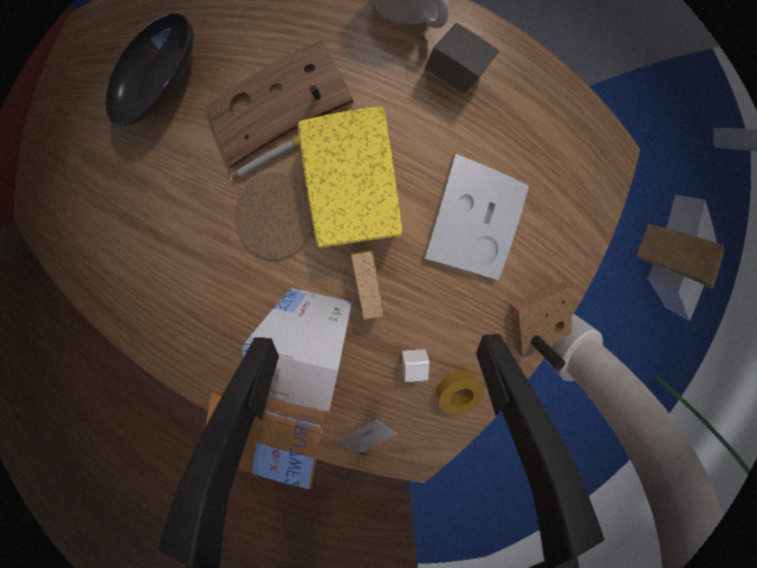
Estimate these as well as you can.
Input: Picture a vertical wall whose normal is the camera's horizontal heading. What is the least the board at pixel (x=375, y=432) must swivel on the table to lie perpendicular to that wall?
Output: 50 deg.
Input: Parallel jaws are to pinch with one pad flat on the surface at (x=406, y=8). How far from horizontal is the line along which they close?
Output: 2 deg.
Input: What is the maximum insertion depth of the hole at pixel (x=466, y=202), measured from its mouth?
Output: 5 mm.
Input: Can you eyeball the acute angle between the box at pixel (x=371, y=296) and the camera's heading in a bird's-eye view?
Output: 7 deg.
